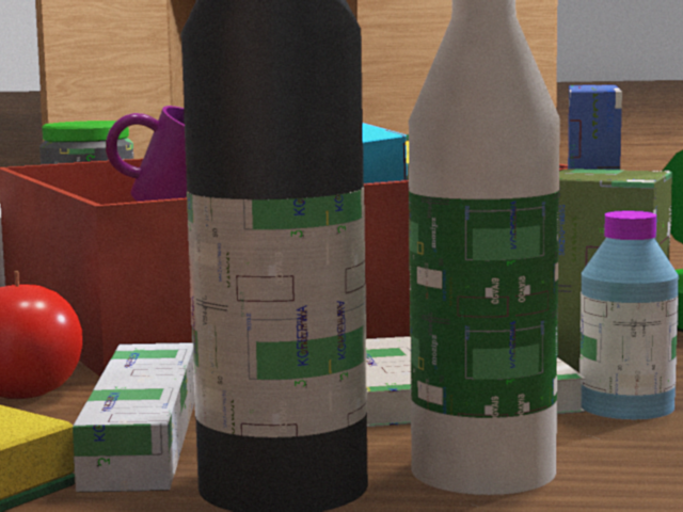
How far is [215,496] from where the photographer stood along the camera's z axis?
648 millimetres

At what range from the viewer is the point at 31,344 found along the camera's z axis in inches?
31.91

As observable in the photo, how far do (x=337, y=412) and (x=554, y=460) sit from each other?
125 millimetres

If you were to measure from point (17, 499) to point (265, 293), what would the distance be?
0.167 metres

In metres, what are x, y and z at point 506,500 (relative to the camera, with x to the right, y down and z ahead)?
(0.082, 0.122, 0.652)

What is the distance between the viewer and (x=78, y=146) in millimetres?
1195

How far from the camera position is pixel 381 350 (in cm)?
86.9

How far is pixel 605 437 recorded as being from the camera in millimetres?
748

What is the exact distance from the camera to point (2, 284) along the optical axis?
1148mm

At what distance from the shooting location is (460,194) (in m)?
0.637

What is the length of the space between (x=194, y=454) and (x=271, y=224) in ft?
0.589

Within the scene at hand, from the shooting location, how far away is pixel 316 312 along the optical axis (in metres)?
0.622

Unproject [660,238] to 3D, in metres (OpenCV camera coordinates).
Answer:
(0.213, -0.012, 0.880)

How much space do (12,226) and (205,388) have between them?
0.512 meters

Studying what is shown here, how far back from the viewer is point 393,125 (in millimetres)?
2419

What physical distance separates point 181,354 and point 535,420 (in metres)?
0.245

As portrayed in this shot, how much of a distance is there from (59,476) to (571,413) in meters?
0.312

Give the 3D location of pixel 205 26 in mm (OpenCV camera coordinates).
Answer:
(-63, -107, 607)
